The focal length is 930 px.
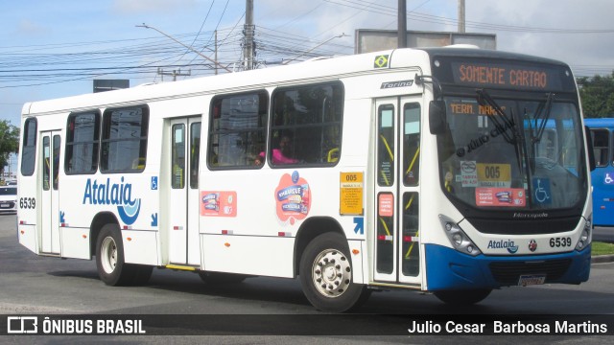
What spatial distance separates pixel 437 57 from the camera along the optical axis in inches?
420

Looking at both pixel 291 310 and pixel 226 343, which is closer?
pixel 226 343

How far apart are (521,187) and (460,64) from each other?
1.59 m

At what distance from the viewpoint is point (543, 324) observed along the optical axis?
35.0 ft

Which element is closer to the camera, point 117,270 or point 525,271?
point 525,271

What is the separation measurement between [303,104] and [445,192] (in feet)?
9.12

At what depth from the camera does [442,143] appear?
10.4 m

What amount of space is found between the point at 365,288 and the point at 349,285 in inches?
7.7

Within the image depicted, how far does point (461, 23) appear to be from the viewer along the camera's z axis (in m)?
29.7

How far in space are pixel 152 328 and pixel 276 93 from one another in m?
3.84

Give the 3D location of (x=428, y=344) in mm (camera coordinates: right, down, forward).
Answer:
(1236, 1754, 9438)

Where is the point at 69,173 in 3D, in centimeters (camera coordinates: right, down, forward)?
(-444, 3, 1731)

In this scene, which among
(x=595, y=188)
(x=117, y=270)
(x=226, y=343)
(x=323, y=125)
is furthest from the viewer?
(x=595, y=188)

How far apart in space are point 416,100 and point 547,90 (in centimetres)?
178

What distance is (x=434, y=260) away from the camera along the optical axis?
10.2 m

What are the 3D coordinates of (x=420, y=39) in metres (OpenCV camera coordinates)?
(3.31, -3.87, 26.97)

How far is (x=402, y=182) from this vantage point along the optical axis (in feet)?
35.2

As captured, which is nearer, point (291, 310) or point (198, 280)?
point (291, 310)

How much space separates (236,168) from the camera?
13375mm

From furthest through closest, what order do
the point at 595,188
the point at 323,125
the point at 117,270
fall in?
the point at 595,188 > the point at 117,270 > the point at 323,125

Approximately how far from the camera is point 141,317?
1159 centimetres

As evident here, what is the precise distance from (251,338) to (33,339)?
2362 millimetres

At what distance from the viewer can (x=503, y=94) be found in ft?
35.8
